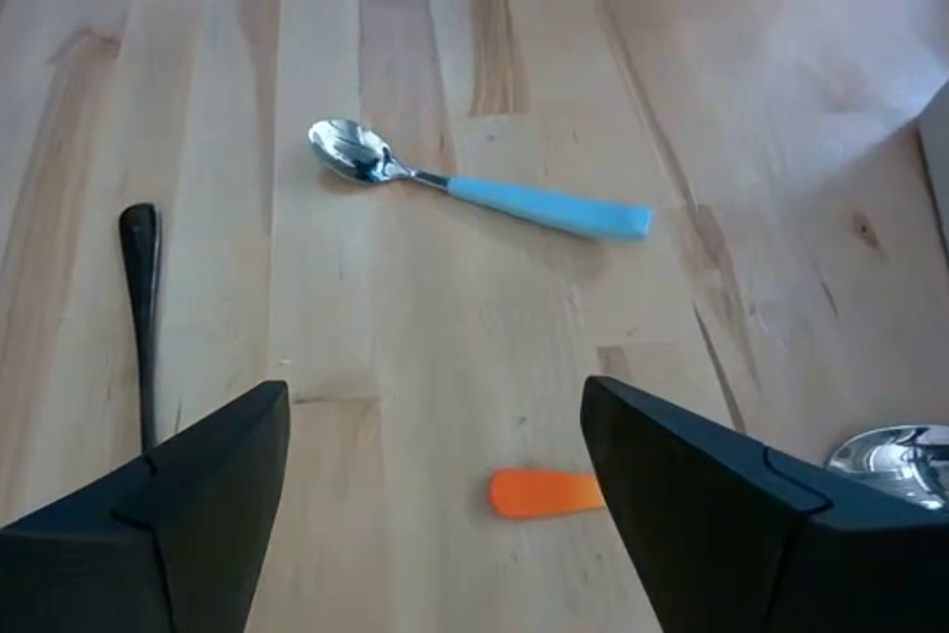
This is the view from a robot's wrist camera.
### Scanning the image from left to right, is the blue-handled spoon @ (352,150) passed before the dark spoon @ (141,222)?
no

### If the blue-handled spoon @ (352,150) is tapped gently on its right side as the camera sees it, so it shifts a bit, are the dark spoon @ (141,222) and the blue-handled spoon @ (352,150) further apart or closer together afterwards?
closer together

